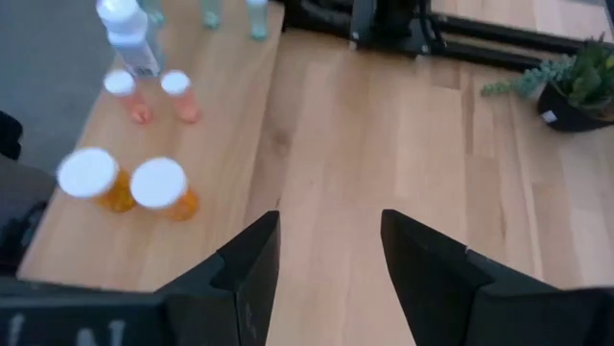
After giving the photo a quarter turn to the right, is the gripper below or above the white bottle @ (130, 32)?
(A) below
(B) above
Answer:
A
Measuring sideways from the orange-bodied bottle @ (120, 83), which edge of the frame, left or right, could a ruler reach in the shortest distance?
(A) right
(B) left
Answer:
B
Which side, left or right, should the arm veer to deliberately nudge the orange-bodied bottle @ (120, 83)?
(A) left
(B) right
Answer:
A
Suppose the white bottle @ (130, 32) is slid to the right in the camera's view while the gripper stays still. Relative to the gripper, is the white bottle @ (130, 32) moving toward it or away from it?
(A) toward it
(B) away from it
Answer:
A
